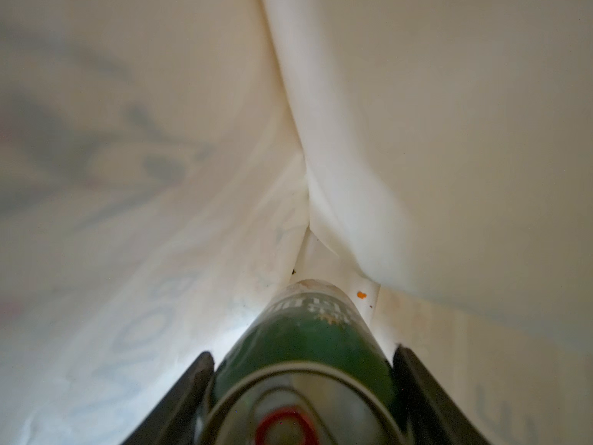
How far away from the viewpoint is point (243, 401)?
66mm

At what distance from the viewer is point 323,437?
0.203 feet

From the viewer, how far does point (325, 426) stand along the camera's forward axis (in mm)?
62

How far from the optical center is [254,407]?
0.214ft

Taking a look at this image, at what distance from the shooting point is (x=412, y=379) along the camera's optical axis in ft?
0.253

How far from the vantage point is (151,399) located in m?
0.183

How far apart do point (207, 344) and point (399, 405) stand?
0.528 feet

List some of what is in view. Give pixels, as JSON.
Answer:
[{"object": "small can", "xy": [309, 337]}]

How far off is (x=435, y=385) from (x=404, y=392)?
1.1 centimetres

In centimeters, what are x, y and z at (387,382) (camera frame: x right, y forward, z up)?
(2.6, 7.3, -4.3)

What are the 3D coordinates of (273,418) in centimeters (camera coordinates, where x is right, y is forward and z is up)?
(-0.6, 6.4, -4.5)

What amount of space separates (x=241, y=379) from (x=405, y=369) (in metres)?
0.052

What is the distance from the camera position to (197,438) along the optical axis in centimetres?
6.7

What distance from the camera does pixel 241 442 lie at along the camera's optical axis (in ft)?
0.211
